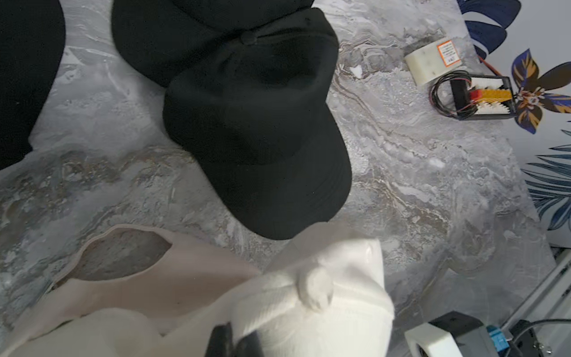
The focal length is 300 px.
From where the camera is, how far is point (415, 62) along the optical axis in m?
0.48

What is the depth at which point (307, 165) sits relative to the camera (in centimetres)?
34.0

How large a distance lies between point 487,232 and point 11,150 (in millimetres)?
608

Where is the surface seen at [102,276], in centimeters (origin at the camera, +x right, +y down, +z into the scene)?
(-15.6, 7.8, 23.3)

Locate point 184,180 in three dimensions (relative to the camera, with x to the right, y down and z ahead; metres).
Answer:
(-0.101, 0.001, 0.283)

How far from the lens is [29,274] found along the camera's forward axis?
0.21 m

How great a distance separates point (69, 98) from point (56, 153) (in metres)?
0.05

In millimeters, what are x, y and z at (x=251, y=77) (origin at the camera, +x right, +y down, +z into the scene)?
(-31, -80, 249)

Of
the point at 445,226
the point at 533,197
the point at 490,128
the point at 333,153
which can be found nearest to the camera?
the point at 333,153

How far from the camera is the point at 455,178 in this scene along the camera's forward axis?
50.3 cm

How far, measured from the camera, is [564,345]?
1.890 feet

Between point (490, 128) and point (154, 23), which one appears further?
point (490, 128)

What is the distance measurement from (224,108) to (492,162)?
502 mm

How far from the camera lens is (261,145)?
0.919ft

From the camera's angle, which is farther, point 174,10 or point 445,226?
point 445,226

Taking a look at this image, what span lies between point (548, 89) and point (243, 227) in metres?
0.60

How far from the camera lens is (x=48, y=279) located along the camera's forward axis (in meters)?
0.21

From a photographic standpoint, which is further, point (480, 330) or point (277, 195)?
point (277, 195)

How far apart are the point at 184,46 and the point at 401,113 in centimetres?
31.9

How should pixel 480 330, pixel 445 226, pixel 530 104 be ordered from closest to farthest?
pixel 480 330, pixel 445 226, pixel 530 104

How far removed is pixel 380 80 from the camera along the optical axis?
450 mm

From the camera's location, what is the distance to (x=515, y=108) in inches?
25.20

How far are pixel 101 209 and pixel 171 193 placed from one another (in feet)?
0.20
